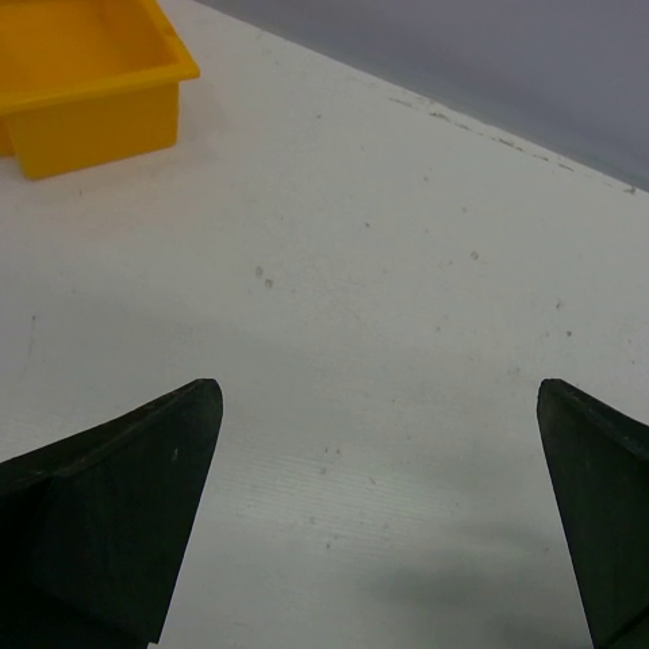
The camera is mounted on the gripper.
Looking at the gripper, is the yellow bin at (68, 47) off to its left or its right?
left
Is the yellow bin at (68, 47) beyond where the jaws end up after a 200 millimetres advance along their pointing direction?
yep
